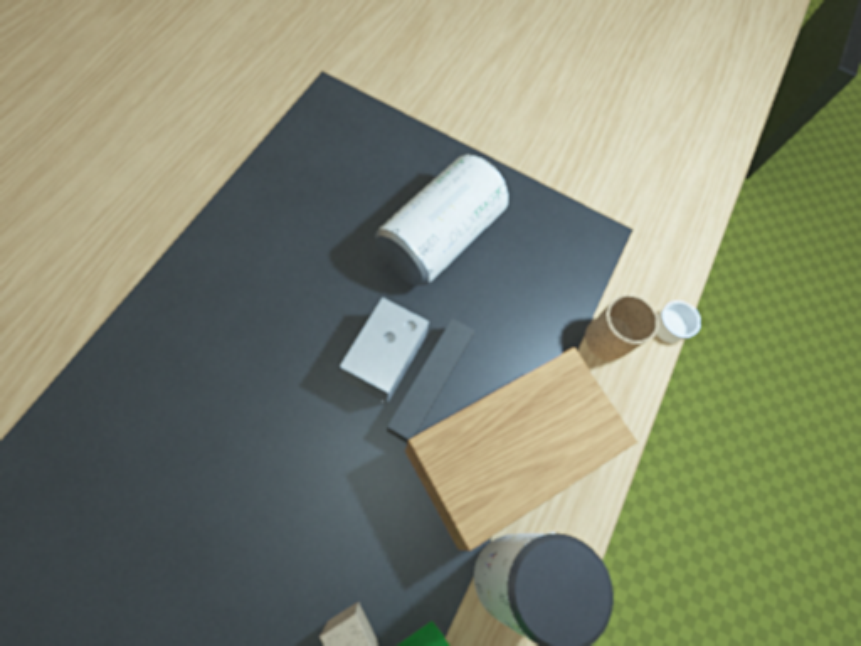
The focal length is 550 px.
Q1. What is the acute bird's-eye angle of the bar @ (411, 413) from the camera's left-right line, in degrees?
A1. 61 degrees

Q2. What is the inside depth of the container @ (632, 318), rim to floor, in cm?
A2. 4.6 cm

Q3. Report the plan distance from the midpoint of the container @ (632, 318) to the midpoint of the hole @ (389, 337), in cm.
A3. 21.1 cm

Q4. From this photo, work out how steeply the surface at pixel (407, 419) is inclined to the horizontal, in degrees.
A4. 0 degrees

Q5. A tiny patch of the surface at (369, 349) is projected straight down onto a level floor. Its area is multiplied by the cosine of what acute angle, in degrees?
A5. 0 degrees

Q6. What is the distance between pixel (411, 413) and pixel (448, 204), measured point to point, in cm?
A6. 18.5 cm

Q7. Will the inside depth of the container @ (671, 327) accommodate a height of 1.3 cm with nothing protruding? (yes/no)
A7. yes

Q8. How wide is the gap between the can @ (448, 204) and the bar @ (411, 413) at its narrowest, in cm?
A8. 3.9 cm

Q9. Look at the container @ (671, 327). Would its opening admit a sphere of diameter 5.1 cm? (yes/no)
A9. no

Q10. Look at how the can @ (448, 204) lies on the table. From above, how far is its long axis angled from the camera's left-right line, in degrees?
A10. 48 degrees

